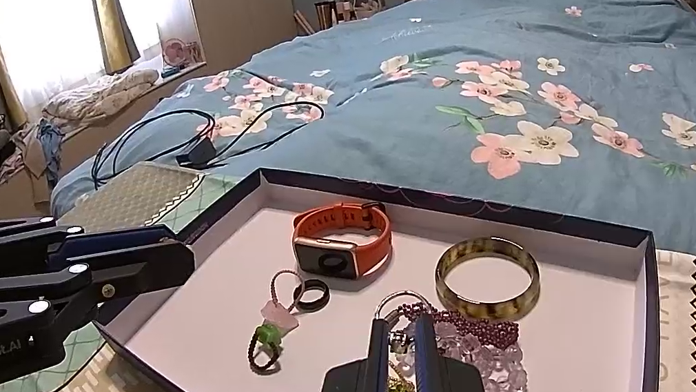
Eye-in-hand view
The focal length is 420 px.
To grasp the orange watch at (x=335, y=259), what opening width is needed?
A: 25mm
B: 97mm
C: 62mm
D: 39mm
C
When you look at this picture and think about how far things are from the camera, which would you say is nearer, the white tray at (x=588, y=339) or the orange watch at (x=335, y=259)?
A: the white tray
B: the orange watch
A
